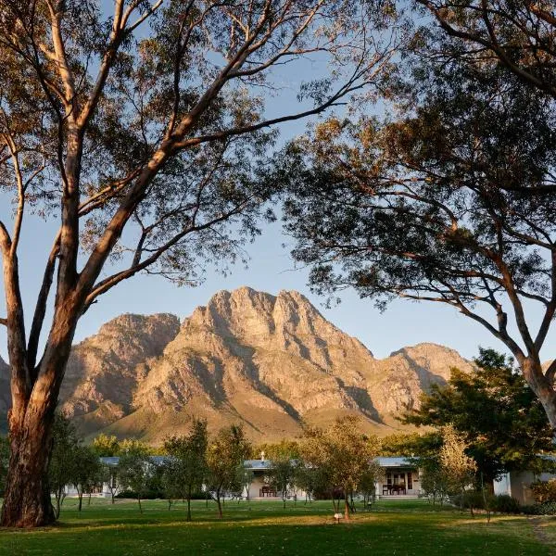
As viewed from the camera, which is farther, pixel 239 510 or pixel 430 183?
pixel 239 510

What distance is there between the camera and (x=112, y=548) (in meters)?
13.7

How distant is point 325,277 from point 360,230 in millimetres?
2453

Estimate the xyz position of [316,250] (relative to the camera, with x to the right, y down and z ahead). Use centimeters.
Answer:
(134, -95, 1955)

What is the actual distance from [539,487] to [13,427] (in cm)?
3236

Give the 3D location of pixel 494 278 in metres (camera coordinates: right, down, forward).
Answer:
(6.49, 0.01, 16.80)

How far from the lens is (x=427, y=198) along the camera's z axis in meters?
17.2

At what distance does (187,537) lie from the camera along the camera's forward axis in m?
17.3

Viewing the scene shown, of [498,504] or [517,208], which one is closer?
[517,208]

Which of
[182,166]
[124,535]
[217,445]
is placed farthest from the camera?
[217,445]

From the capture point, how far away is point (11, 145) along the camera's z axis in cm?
1830

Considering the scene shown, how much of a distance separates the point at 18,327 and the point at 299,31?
488 inches

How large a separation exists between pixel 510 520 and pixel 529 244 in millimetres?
20968

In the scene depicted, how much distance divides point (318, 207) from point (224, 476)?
1987cm

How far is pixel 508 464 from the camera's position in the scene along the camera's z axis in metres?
39.4

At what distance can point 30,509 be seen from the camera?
15.6 meters

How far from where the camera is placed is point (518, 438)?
37.9m

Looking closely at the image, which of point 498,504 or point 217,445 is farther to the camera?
point 498,504

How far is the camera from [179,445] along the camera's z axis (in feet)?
102

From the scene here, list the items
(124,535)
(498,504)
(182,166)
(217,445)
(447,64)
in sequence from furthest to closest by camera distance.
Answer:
(498,504) → (217,445) → (182,166) → (124,535) → (447,64)

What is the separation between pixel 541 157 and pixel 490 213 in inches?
83.3

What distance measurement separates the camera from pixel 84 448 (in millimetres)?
35719

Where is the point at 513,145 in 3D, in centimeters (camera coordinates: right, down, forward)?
(614, -344, 1459)
